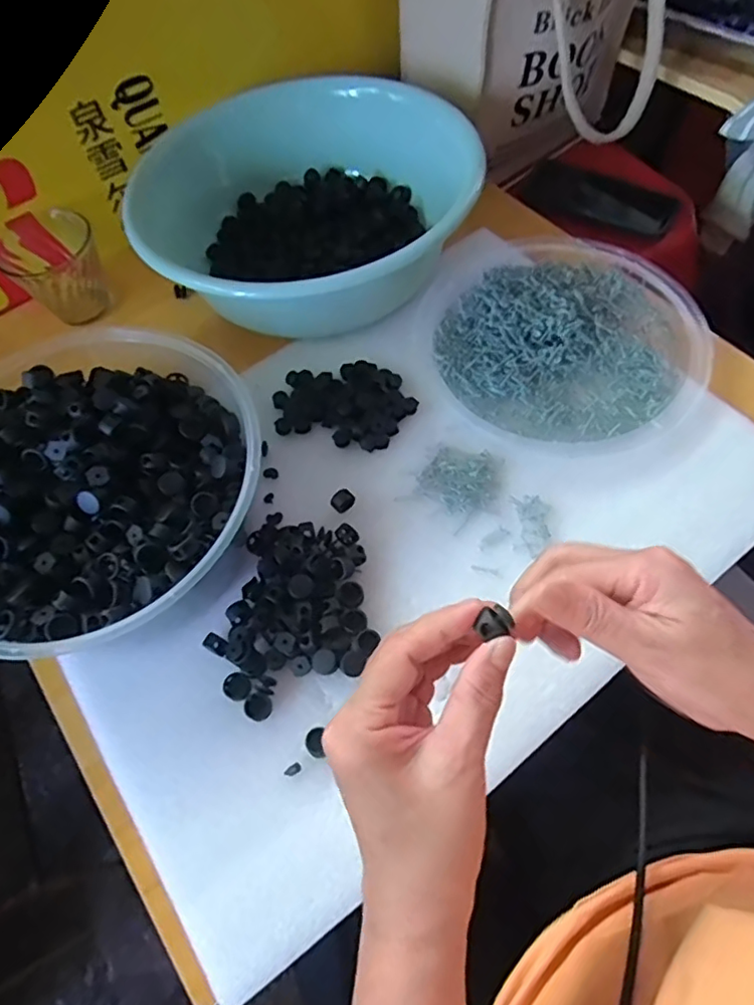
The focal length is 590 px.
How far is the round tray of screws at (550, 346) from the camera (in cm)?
52.3
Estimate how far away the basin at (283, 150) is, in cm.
55.9
